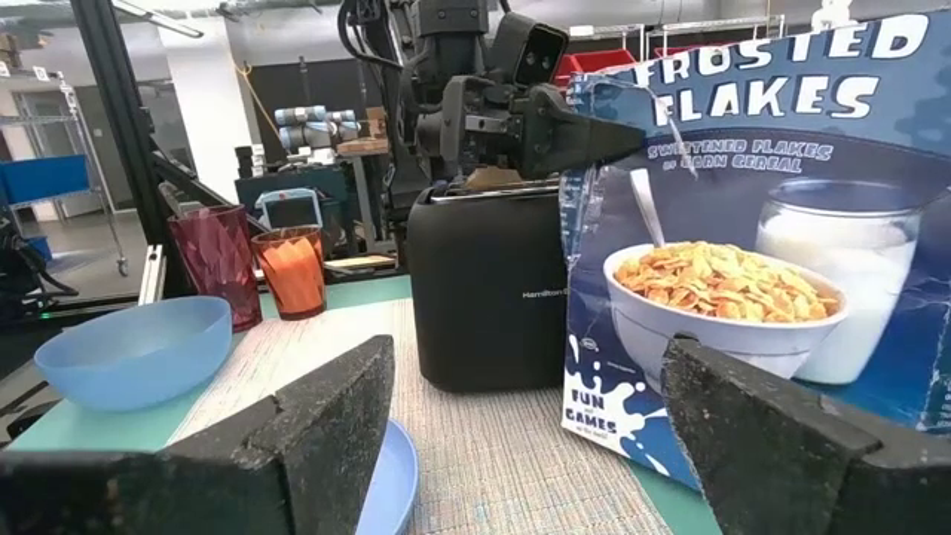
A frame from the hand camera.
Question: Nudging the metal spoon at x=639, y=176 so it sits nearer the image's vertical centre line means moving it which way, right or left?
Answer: left

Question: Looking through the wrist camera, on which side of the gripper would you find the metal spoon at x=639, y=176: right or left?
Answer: right

